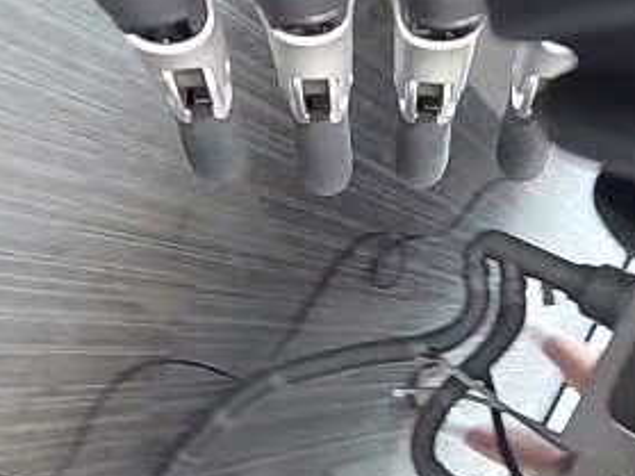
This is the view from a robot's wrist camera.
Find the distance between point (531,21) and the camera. 6.8 cm.
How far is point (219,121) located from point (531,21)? 9.9 cm.
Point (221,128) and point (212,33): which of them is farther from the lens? Point (221,128).
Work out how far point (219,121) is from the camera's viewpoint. 15.8 cm.
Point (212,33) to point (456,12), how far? 4.5 cm.
